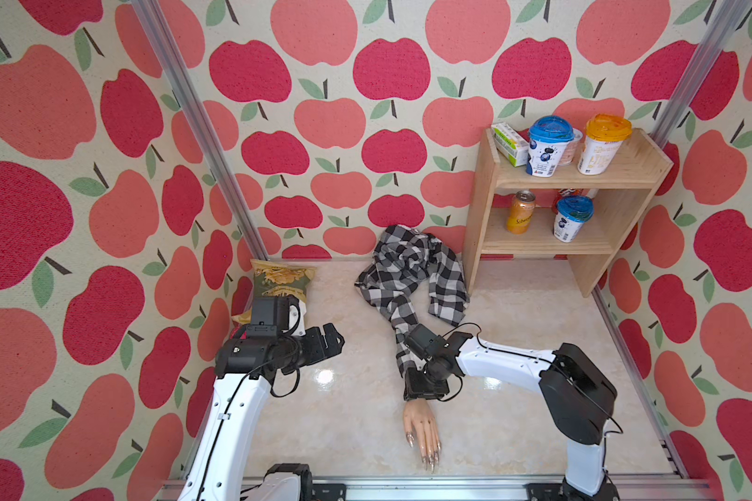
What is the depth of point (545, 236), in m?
1.006
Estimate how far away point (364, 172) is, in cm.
101.9
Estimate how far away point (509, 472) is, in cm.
80.0
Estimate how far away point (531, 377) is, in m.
0.526
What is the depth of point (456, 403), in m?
0.901
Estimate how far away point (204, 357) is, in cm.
91.5
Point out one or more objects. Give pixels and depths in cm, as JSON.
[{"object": "small white pink cup", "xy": [567, 156], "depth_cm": 83.4}, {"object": "green chips bag", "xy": [270, 279], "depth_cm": 106.8}, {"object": "wooden two-tier shelf", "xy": [565, 212], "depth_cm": 91.8}, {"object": "green white carton box", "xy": [511, 145], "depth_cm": 83.4}, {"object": "orange soda can", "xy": [520, 213], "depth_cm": 94.2}]
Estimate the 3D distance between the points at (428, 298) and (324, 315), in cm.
33.8
